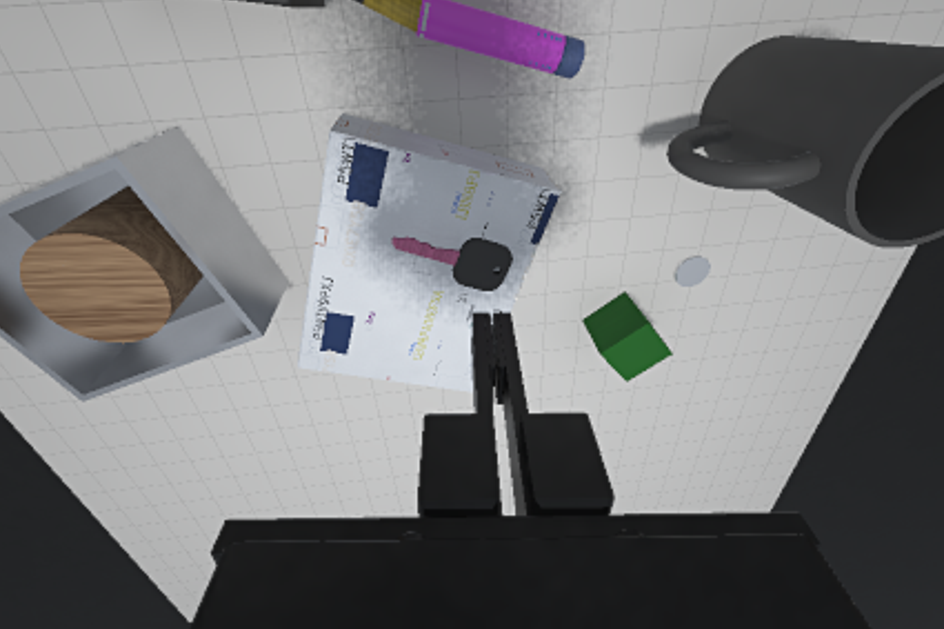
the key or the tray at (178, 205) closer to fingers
the key
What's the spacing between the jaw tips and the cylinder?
roughly 0.153 m
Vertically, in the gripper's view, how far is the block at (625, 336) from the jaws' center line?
0.080 m down
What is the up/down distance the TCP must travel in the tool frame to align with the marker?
0.074 m up
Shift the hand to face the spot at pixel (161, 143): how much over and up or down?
0.135 m to the left / 0.033 m up
